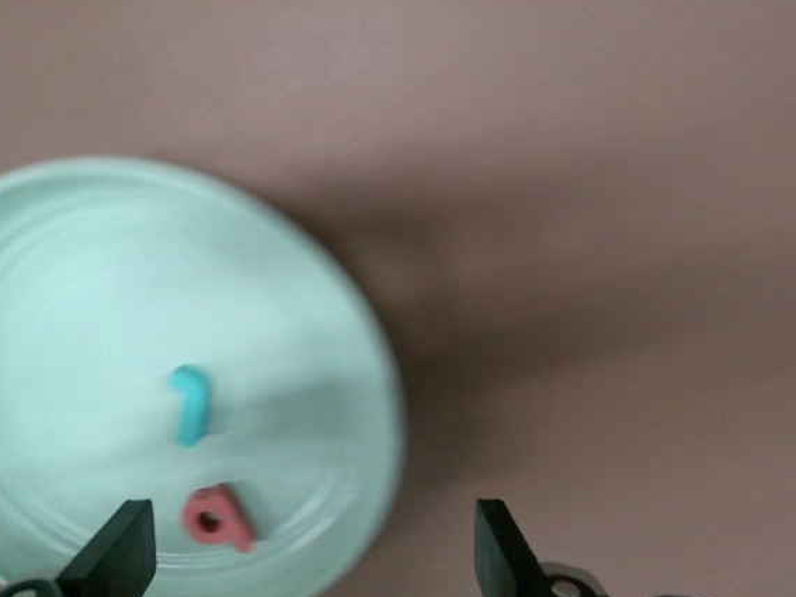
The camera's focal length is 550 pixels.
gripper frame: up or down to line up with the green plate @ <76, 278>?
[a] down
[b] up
b
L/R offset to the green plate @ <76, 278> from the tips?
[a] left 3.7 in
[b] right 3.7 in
a
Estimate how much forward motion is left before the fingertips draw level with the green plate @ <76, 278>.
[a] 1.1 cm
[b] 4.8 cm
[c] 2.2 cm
b
